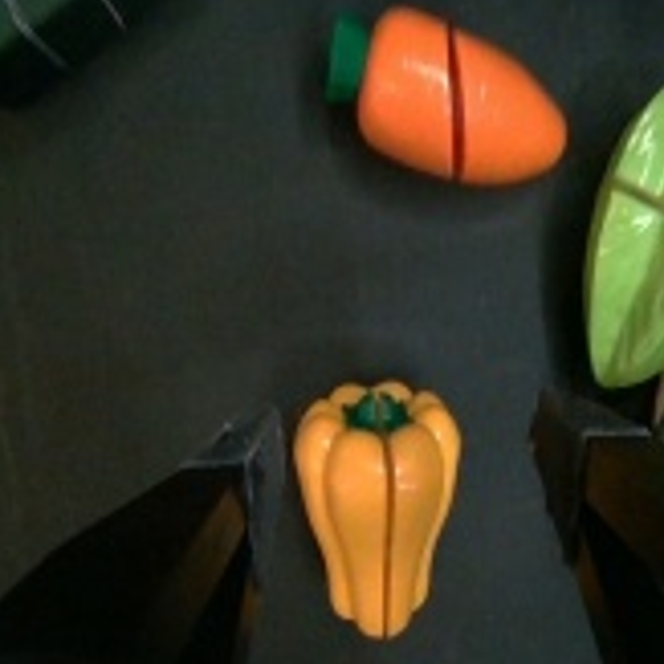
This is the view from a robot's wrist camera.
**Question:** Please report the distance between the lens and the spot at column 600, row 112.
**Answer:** ~8.9 inches

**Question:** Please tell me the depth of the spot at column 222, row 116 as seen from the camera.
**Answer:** ~8.6 inches

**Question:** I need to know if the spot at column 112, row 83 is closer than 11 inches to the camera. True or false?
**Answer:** True

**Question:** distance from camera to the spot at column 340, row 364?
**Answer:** ~8.8 inches

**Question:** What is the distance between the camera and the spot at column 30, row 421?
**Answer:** ~8.6 inches

